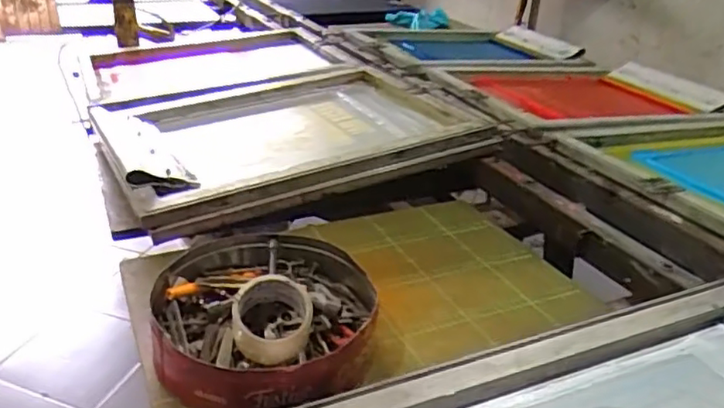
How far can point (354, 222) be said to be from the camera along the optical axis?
1.008 meters

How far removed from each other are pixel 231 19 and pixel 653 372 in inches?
84.02

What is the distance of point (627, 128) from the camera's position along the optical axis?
1.355 metres

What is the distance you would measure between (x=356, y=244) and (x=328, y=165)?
167 mm

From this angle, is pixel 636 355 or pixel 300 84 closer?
pixel 636 355

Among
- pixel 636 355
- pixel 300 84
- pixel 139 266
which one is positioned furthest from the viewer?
pixel 300 84

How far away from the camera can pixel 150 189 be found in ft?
3.128

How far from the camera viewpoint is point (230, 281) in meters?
0.769

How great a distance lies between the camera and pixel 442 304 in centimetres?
83.3

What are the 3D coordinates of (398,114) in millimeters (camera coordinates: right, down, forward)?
(76, -186, 1306)

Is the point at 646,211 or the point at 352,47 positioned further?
the point at 352,47

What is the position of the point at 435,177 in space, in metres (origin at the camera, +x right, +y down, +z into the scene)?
(0.135, -0.049, 1.155)

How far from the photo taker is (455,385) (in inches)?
25.23

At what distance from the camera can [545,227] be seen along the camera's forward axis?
1.101 metres

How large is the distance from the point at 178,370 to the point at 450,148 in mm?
665

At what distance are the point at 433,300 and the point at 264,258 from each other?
235 millimetres

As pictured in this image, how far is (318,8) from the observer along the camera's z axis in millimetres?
2787

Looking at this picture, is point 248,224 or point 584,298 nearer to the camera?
point 584,298

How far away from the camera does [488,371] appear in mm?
654

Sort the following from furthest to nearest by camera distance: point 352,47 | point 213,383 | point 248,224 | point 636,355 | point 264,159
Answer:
point 352,47 > point 264,159 > point 248,224 > point 636,355 > point 213,383

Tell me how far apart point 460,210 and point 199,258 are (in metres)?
0.458

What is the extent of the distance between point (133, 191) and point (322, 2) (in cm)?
205.0

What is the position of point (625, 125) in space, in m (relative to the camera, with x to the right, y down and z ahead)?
(0.569, -0.169, 1.371)
